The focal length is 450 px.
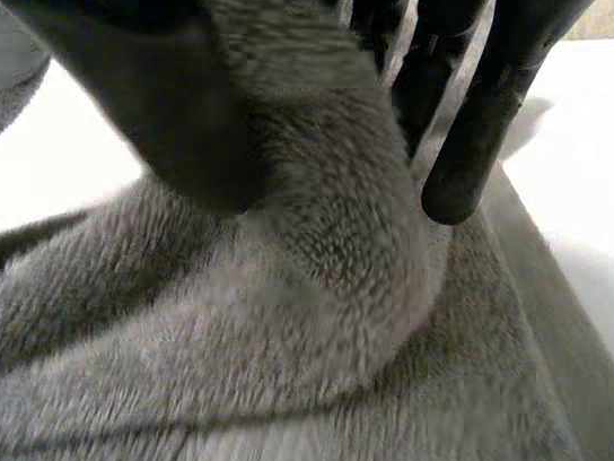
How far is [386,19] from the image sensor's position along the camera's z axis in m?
0.134

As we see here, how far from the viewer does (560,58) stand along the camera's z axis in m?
0.479

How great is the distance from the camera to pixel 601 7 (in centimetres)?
55.7

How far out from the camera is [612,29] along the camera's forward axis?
0.555 metres
